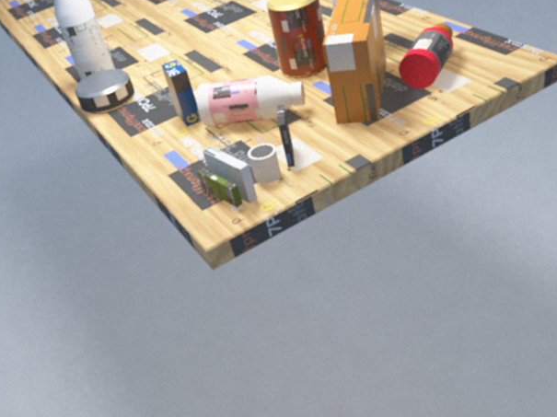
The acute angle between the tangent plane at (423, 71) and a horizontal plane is 90°.
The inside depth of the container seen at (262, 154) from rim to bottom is 3.3 centimeters.
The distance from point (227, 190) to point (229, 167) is 2.6 centimeters.
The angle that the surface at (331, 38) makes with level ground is 0°.
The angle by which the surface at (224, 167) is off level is 89°.
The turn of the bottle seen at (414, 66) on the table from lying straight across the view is 63°.
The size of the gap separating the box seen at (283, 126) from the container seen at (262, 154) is 0.9 centimeters.
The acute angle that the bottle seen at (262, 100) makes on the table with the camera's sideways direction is 7°.
